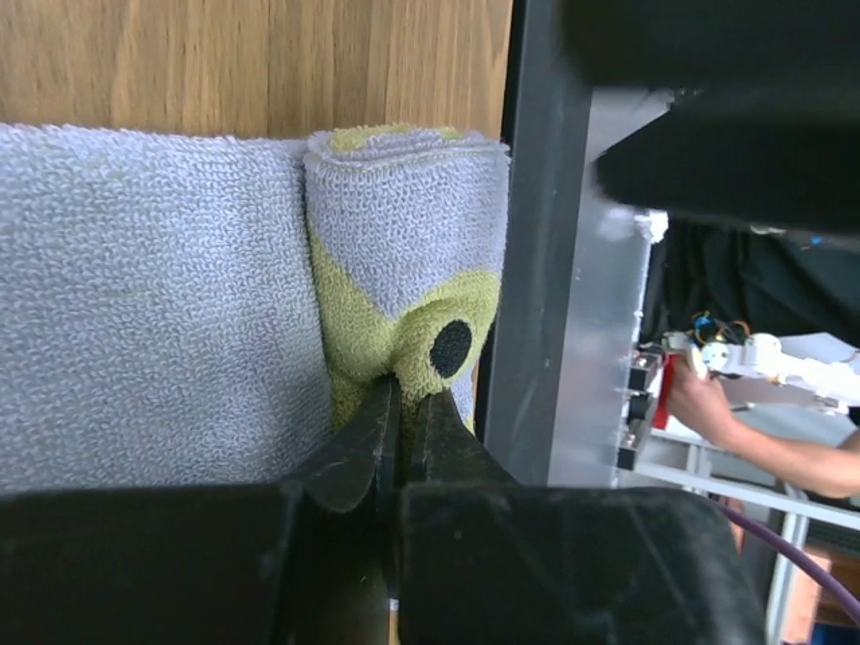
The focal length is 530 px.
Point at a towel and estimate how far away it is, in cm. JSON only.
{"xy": [407, 202], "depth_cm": 11.0}
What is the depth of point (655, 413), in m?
0.904
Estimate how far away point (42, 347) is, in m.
0.079
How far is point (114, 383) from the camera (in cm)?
9.0
